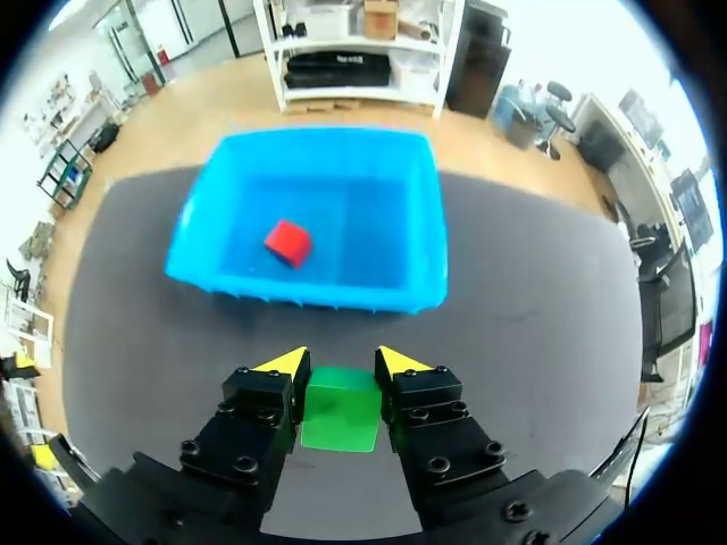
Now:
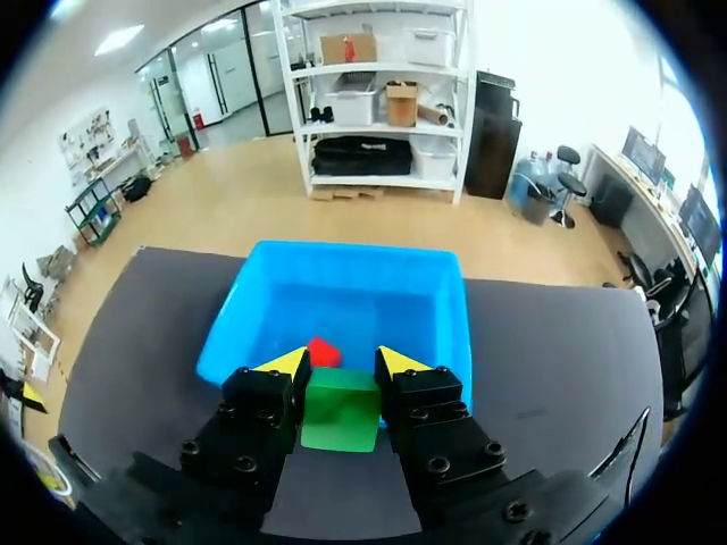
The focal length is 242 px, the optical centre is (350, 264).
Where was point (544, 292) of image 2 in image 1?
[523, 197]
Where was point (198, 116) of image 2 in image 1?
[162, 52]
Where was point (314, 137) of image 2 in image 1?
[286, 54]
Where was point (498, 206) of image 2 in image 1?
[480, 125]
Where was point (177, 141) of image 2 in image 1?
[142, 81]
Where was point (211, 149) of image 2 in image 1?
[178, 80]
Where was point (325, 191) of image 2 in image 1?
[299, 105]
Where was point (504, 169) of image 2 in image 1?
[489, 92]
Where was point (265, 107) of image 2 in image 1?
[233, 31]
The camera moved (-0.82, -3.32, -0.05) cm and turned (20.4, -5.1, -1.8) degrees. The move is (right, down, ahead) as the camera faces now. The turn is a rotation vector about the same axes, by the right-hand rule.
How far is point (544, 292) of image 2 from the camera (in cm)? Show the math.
Same point in image 1: (523, 197)
Lens distortion: too large to triangulate
Depth: about 26.8 cm
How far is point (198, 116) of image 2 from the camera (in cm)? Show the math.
Same point in image 1: (162, 52)
Lens distortion: too large to triangulate
Depth: about 269.9 cm
